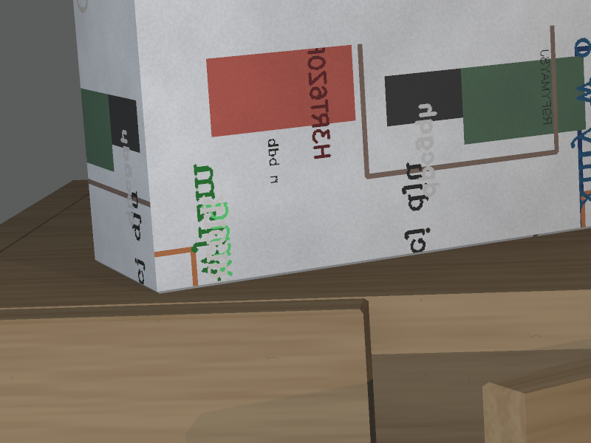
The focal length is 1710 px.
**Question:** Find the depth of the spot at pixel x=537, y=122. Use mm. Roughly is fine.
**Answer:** 502 mm.

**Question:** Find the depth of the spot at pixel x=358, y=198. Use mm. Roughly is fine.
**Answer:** 481 mm.

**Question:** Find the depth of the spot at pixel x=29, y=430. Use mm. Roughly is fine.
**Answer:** 446 mm.

